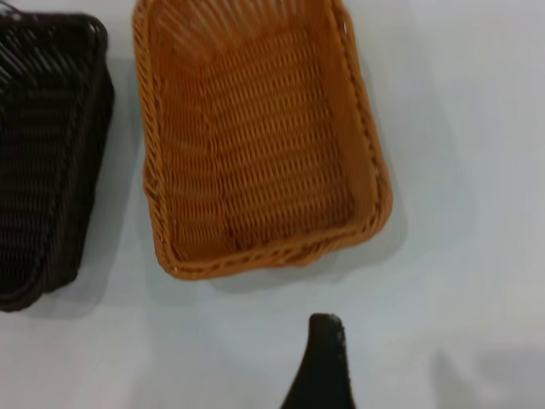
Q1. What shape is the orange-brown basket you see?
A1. It is rectangular with rounded corners.

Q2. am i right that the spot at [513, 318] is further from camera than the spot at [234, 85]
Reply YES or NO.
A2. NO

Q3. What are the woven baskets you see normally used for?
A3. Holding or storing items

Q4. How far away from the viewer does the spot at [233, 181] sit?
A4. 0.501 metres

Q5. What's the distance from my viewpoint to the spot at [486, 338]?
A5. 0.407 metres

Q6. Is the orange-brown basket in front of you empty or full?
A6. Empty

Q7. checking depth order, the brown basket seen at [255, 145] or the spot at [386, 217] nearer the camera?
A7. The spot at [386, 217]

